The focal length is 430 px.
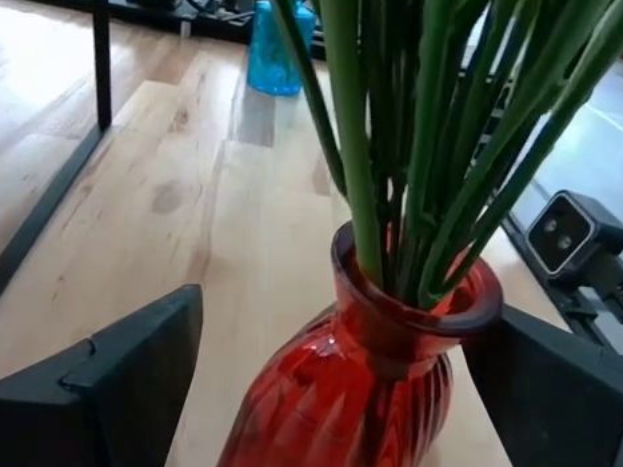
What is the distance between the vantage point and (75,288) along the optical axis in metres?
0.197

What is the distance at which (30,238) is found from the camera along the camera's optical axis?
215 millimetres

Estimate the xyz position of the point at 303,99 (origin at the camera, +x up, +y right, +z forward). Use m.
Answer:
(0.146, -0.009, 0.471)

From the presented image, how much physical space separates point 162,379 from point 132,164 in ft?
0.802

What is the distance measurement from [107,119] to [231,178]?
0.370 ft

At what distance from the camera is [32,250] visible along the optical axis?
210mm

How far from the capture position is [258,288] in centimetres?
22.5

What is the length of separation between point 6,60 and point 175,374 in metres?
0.439

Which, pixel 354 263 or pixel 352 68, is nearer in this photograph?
pixel 352 68

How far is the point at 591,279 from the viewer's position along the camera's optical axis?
26.1 cm

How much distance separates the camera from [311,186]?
325 millimetres

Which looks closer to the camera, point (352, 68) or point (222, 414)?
point (352, 68)

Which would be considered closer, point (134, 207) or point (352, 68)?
point (352, 68)

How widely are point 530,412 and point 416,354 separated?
0.022 m

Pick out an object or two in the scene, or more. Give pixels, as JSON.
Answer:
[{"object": "red ribbed glass vase", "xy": [362, 391]}]

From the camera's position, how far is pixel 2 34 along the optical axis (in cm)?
44.0

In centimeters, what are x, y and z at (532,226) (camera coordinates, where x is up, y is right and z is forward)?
(0.5, 15.4, 30.5)

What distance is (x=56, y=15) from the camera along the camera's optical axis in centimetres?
52.6
